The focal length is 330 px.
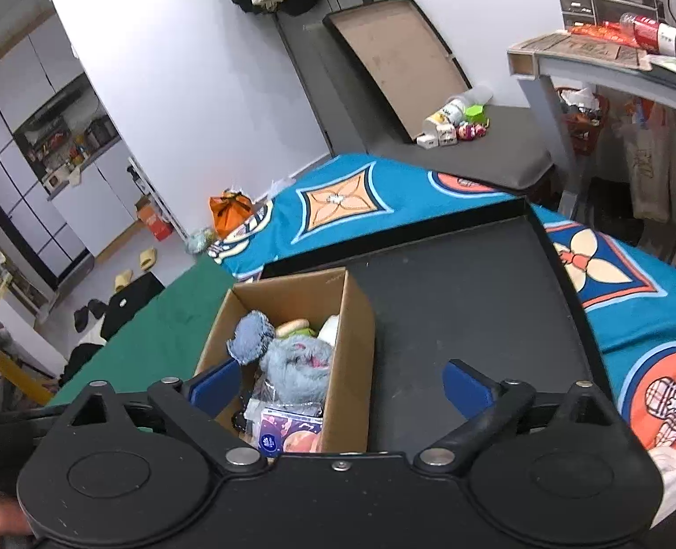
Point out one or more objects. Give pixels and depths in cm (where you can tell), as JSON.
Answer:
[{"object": "burger-shaped toy", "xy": [293, 328]}, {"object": "desk", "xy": [598, 56]}, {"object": "cardboard box", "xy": [354, 344], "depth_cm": 28.9}, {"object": "blue patterned blanket", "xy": [376, 202], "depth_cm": 55.8}, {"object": "blue tissue pack", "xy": [290, 435], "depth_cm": 24.6}, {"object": "black tray", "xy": [465, 299], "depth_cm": 35.4}]

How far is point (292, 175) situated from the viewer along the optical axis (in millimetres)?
1654

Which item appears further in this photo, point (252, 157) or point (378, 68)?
point (252, 157)

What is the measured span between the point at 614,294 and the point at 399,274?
0.274 meters

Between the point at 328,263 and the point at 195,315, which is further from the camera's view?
the point at 195,315

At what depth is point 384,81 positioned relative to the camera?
2.321ft

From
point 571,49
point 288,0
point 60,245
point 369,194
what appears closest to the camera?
point 571,49

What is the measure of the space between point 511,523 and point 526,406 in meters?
0.044

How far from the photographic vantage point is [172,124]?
1208 mm

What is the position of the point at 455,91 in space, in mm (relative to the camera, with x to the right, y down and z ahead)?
(335, -530, 804)

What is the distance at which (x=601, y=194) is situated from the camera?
59.4 centimetres

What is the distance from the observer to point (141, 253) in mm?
1910

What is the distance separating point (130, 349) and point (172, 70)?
1.205 m

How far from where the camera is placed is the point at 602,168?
2.006 feet

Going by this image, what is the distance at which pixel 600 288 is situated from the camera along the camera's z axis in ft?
0.947

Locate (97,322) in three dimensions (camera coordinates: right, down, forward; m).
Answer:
(-1.410, 0.271, 1.549)

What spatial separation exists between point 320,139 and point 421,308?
1524mm

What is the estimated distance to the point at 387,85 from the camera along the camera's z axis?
2.327 feet
